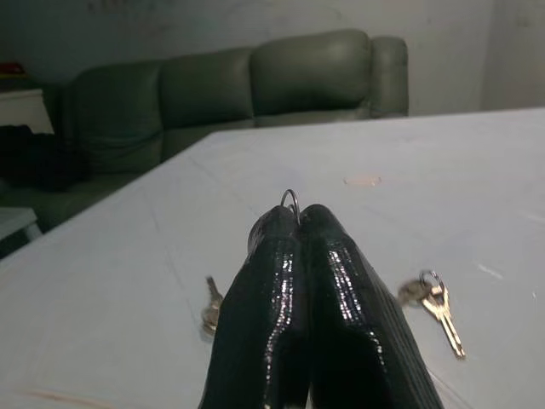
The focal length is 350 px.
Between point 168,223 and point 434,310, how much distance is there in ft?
0.981

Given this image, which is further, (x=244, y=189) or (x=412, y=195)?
(x=244, y=189)

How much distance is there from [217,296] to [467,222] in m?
0.243

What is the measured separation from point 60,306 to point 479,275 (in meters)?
0.331

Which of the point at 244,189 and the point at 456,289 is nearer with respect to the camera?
the point at 456,289

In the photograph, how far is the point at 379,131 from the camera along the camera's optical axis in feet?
2.625

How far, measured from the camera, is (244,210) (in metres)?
0.422

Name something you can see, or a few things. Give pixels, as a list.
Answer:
- thin metal ring (289,198)

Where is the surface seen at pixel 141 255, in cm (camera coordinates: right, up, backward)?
(-13.1, -5.5, -35.0)

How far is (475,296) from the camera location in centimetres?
24.0

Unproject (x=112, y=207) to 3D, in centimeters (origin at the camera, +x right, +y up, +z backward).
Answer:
(-22.2, -1.0, -48.5)

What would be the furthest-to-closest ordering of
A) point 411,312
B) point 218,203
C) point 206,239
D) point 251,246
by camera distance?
point 218,203 → point 206,239 → point 411,312 → point 251,246

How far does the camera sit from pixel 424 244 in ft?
1.006

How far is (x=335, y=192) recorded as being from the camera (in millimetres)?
441

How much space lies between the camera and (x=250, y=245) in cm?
8.3

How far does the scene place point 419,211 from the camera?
0.365m

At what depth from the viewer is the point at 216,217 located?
413 mm

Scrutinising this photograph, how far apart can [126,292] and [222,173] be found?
311mm
